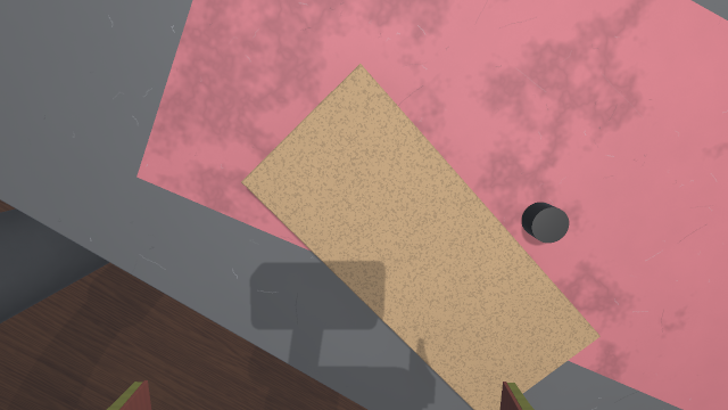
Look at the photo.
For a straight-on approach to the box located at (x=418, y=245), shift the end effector 46 mm to the right and 5 mm up.
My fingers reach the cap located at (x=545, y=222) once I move 129 mm to the right, 19 mm up and 129 mm forward.
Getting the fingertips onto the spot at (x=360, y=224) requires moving 10 mm to the right, 19 mm up and 123 mm forward.
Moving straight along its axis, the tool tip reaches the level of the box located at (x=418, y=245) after 123 mm.
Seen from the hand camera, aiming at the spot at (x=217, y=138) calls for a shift up.
